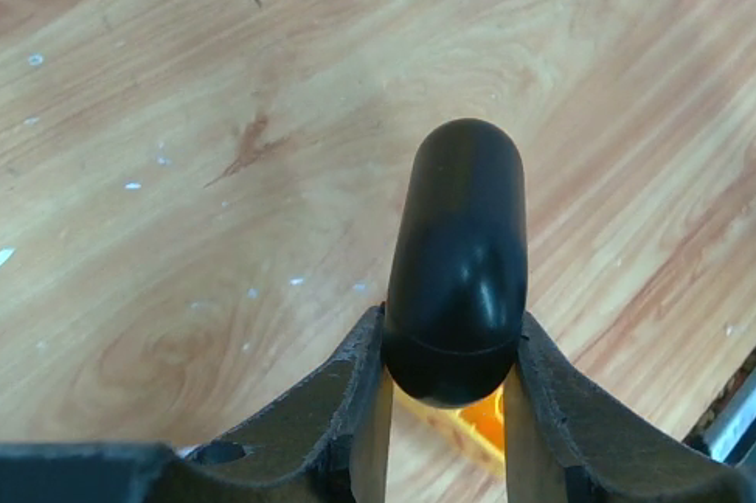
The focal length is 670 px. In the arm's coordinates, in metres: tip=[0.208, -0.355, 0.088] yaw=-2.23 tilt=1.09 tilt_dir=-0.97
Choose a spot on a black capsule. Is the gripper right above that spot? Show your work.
Black capsule: at (455, 255)
Where the gripper would land: (329, 322)
Gap right in the image ≈ -0.021 m (measured in the arm's xy plane; from this camera angle, the point appears right of the landing spot)
Gap up in the image ≈ 0.010 m
Image right, in the arm's axes = (cos(yaw), sin(yaw)) = (cos(-2.23), sin(-2.23)) = (-0.612, -0.790)
Image up, in the arm's axes = (-sin(yaw), cos(yaw)) = (0.790, -0.612)
Move = gap right × image right + gap up × image up = -0.021 × (-0.612, -0.790) + 0.010 × (0.790, -0.612) = (0.021, 0.010) m
Goal = tip + move = (0.208, -0.355) + (0.021, 0.010) = (0.229, -0.345) m
Length of the move = √(0.021² + 0.010²) = 0.023 m
Lined up (within 0.02 m)? 0.023 ≥ 0.02, so no
